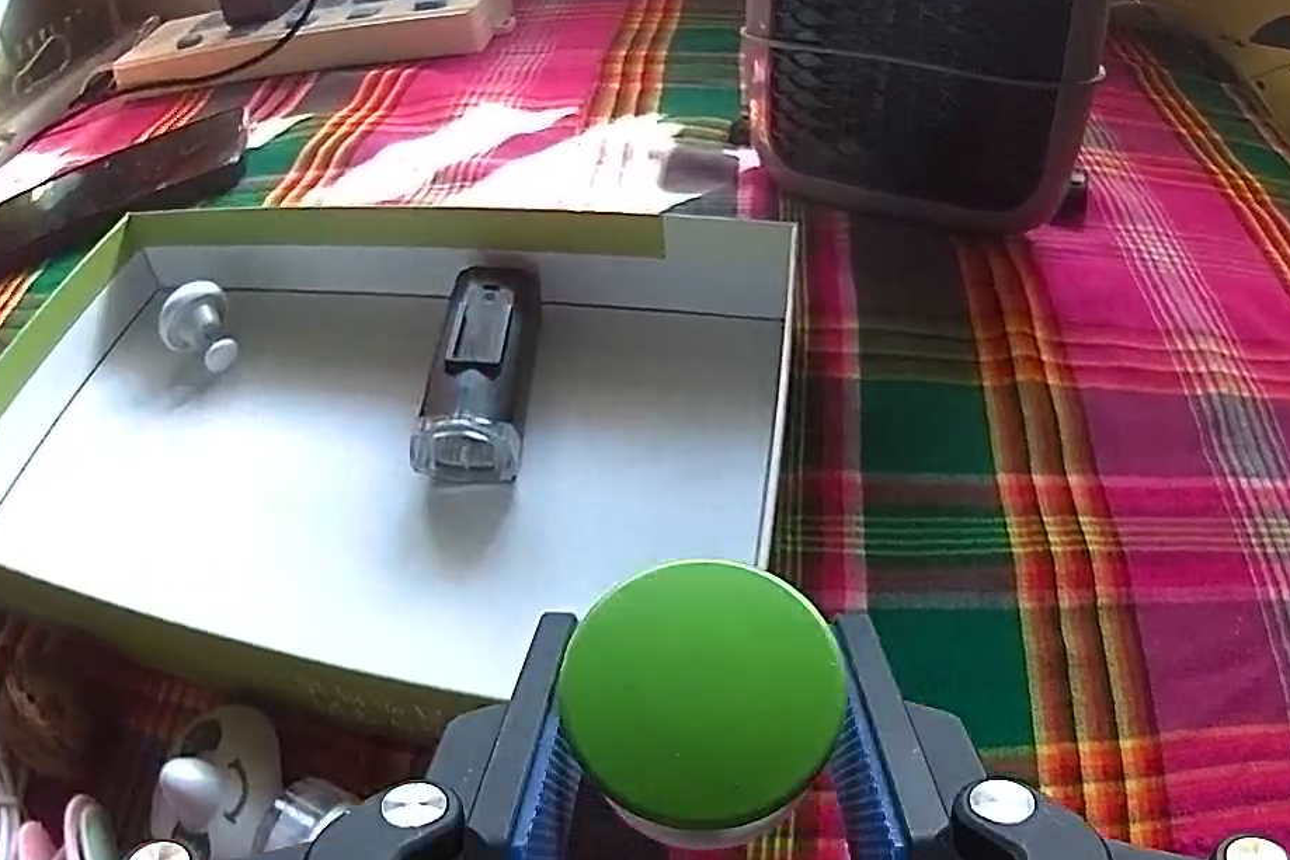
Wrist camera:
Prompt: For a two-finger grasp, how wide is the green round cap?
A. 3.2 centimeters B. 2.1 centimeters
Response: A

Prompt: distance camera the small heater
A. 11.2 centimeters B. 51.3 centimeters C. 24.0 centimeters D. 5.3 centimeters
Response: C

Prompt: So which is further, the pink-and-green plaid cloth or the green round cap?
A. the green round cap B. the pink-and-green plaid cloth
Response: B

